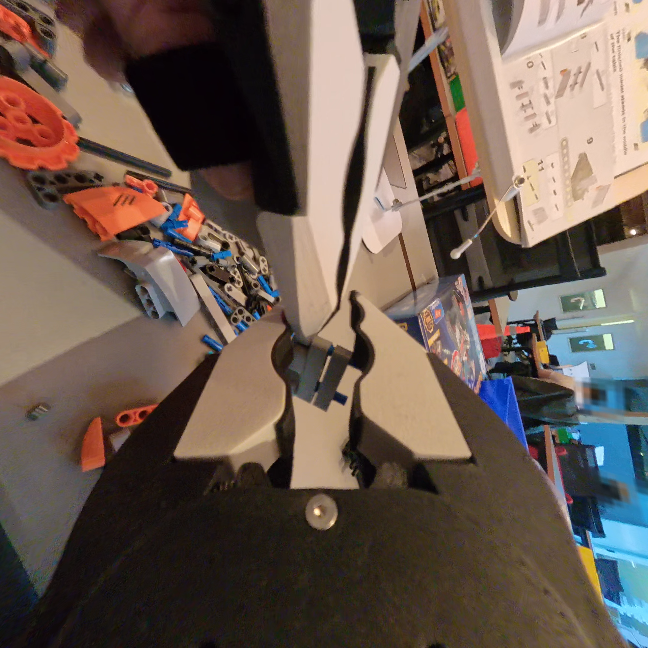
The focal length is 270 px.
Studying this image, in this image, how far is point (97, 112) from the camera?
0.513 ft

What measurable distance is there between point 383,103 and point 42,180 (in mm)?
160

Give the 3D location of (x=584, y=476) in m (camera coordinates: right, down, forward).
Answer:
(2.310, 1.357, 2.415)

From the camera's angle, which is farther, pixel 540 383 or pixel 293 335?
pixel 540 383

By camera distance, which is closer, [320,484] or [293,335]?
[293,335]

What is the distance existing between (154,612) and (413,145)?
7.384 feet

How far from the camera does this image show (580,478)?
7.934ft

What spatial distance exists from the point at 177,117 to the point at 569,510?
4557 millimetres

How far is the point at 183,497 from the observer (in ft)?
0.179

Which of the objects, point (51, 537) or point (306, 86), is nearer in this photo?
point (306, 86)

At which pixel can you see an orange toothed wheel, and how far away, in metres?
(31, 123), 0.125 metres

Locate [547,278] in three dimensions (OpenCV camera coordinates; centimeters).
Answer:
(89.2, -18.0, 108.5)

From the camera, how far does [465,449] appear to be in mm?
64

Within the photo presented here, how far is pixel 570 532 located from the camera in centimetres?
5.0

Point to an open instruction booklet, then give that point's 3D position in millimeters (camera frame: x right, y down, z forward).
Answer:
(578, 105), at (265, -228, 283)

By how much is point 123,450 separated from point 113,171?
0.556 feet

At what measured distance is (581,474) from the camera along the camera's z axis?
2.419m

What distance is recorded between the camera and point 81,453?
0.422 feet

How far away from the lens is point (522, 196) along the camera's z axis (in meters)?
0.295

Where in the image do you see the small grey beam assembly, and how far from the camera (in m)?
(312, 371), 0.125 m
